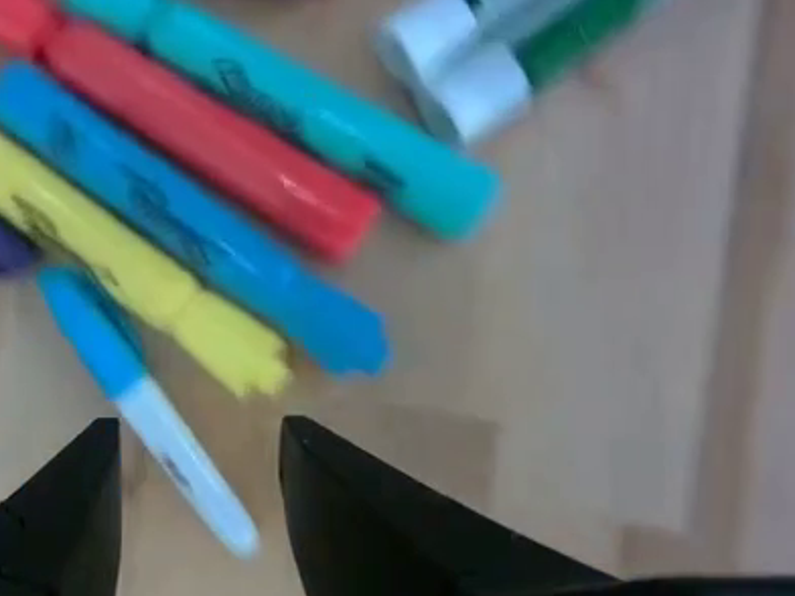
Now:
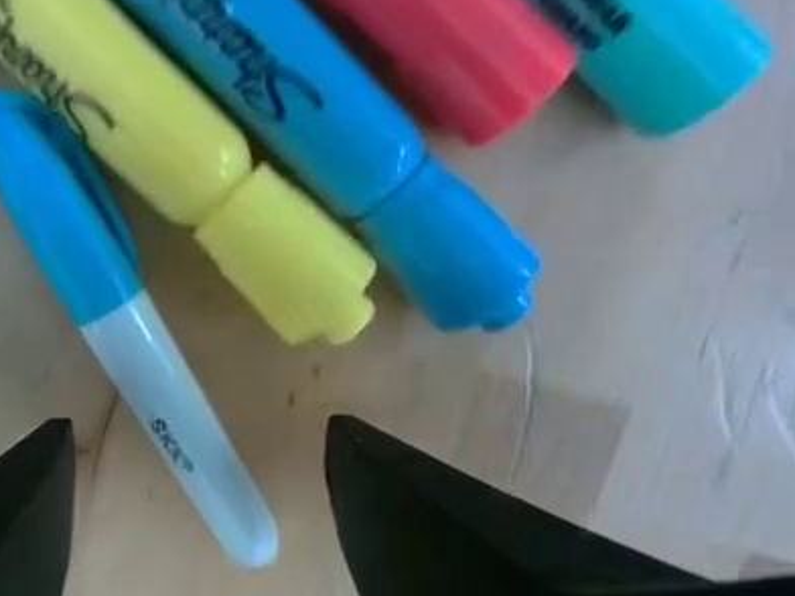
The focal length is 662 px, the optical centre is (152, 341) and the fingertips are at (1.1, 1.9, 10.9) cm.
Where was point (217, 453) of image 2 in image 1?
[207, 476]
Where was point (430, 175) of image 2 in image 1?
[303, 281]
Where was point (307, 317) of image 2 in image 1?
[243, 377]
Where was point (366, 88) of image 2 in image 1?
[255, 239]
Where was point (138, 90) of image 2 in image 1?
[128, 258]
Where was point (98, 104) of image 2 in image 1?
[107, 269]
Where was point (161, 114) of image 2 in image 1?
[142, 269]
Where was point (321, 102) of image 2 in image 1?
[226, 251]
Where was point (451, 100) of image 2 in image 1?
[306, 238]
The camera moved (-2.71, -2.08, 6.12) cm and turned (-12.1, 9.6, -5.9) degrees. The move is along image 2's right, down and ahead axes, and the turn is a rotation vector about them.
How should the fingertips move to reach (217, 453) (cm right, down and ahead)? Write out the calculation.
Match in image 1: (207, 476)
Lens distortion: small
Without the rotation = (207, 476) rotated by (12.1, -9.6, 5.9) degrees = (89, 334)
Parallax in x = 89 − 217 = -128 px
Pixels from centre = 89 − 152 = -63 px
Depth = (focal length × move right − pixels from centre × move ahead) ÷ parallax = (662 × (-2.71) − (-63) × 6.12) ÷ (-128) = (-1794.02 − (-385.56)) ÷ (-128) = -1408.46 ÷ (-128) = 11.0 cm
Right of the camera = (x − centre x) × depth ÷ focal length = (217 − 152) × 11.0 ÷ 662 = 1.1 cm
Down from the camera = (y − centre y) × depth ÷ focal length = (453 − 341) × 11.0 ÷ 662 = 1.9 cm
Offset = (right, down, depth) − fingertips = (1.1, 1.9, 11.0) − (1.1, 1.9, 10.9) = (0.0, 0.0, 0.1) cm
Would closing now pinch that exact spot? yes
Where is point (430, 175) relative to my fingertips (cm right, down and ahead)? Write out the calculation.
Match in image 1: (303, 281)
Lens distortion: small
Without the rotation = (303, 281) rotated by (12.1, -9.6, 5.9) degrees = (206, 149)
Parallax in x = 206 − 430 = -224 px
Pixels from centre = 206 − 152 = 54 px
Depth = (focal length × move right − pixels from centre × move ahead) ÷ parallax = (662 × (-2.71) − 54 × 6.12) ÷ (-224) = (-1794.02 − 330.48) ÷ (-224) = -2124.5 ÷ (-224) = 9.5 cm
Right of the camera = (x − centre x) × depth ÷ focal length = (430 − 152) × 9.5 ÷ 662 = 4.0 cm
Down from the camera = (y − centre y) × depth ÷ focal length = (175 − 341) × 9.5 ÷ 662 = -2.4 cm
Offset = (right, down, depth) − fingertips = (4.0, -2.4, 9.5) − (1.1, 1.9, 10.9) = (2.9, -4.3, -1.4) cm
Would closing now pinch that exact spot? no
